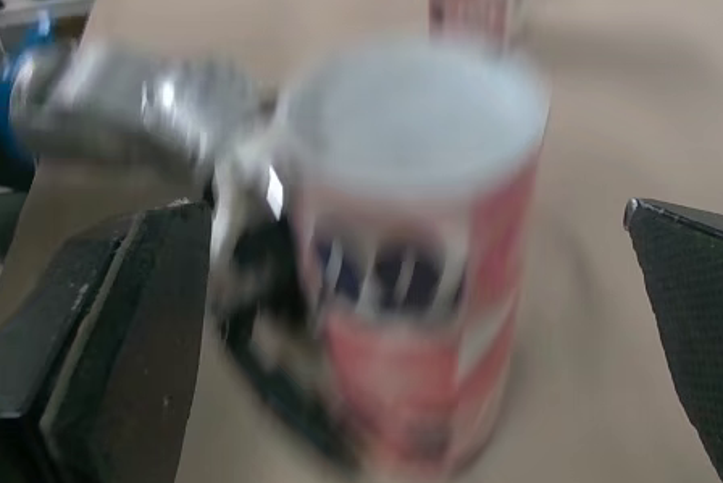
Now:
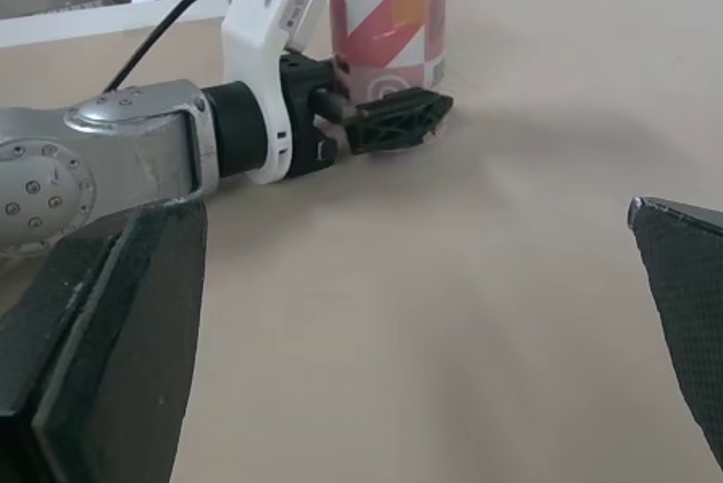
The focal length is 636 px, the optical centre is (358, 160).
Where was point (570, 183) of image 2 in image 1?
[620, 103]
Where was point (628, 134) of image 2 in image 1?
[686, 61]
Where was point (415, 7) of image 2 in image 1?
out of view
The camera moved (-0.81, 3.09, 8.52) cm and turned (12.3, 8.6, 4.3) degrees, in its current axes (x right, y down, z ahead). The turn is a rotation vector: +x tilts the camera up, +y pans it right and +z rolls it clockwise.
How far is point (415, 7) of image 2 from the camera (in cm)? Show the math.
Match in image 1: out of view, so can't triangulate
Depth: about 34.8 cm
